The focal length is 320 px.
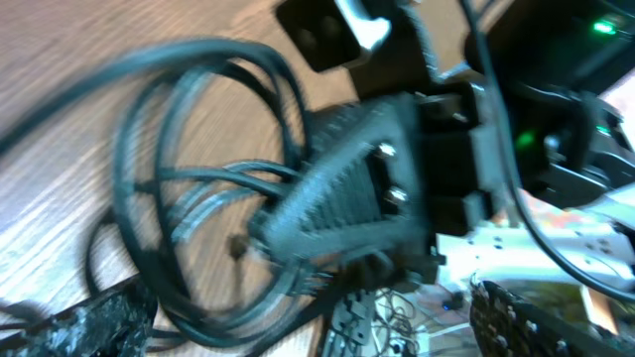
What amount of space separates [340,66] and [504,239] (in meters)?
0.327

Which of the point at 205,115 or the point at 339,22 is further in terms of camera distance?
the point at 205,115

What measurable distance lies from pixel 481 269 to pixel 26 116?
52.9 cm

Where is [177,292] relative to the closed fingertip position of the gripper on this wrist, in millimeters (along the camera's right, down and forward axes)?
(-41, 0, 0)

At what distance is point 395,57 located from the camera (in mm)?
158

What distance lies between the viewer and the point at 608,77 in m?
0.173

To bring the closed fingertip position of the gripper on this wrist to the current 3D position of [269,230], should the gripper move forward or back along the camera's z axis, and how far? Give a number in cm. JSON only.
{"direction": "forward", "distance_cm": 1.8}

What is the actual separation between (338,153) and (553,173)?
0.161 m

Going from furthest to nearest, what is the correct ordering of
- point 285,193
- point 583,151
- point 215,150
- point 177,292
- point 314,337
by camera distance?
point 215,150, point 314,337, point 583,151, point 285,193, point 177,292

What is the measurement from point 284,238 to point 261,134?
430mm

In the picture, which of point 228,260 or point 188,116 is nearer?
point 228,260

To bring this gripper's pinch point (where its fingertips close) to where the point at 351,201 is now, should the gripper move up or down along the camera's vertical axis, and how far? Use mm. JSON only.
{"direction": "up", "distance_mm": 24}

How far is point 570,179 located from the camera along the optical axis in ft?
0.668

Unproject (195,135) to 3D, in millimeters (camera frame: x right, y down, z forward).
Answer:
(-173, -62, 456)

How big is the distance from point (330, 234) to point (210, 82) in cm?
45.4

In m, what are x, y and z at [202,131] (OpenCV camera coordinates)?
(-0.167, -0.069, 0.464)

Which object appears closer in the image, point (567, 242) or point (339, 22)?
point (339, 22)

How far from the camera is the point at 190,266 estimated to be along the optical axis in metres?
0.379

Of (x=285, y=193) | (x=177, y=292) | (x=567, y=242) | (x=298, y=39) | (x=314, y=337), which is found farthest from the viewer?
(x=314, y=337)

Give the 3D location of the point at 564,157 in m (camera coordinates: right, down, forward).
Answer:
(0.154, -0.014, 0.200)

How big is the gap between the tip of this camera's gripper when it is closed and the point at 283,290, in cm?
4.0

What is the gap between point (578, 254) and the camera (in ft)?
1.151

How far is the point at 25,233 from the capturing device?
303 mm

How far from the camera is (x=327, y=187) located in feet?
0.416

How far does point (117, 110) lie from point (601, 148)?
1.571ft

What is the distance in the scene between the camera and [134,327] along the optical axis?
0.084 metres

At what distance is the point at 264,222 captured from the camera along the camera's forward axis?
0.116 meters
